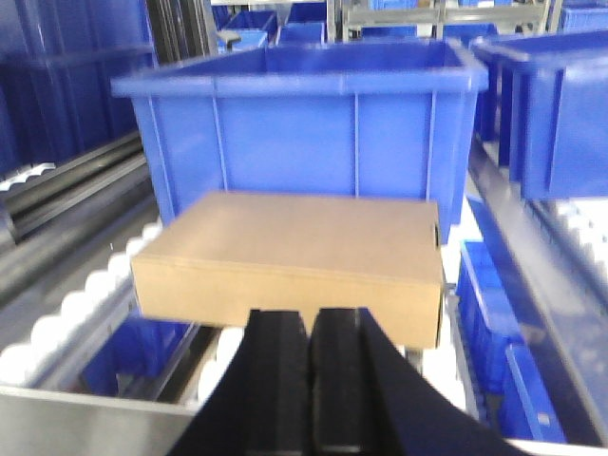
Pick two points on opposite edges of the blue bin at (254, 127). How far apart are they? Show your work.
Actual span ~ 33.2 cm
Edges: (137, 119), (469, 144)
Span in pixels = sqrt((469 - 137)**2 + (144 - 119)**2) = 333 px
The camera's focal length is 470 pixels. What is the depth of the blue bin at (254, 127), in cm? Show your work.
Depth = focal length * actual span / span in pixels = 470 * 33.2 / 333 = 46.9 cm
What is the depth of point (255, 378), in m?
0.087
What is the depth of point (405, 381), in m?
0.084
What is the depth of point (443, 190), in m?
0.449
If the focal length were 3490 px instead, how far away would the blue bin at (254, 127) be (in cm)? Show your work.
Depth = focal length * actual span / span in pixels = 3490 * 33.2 / 333 = 348.0 cm
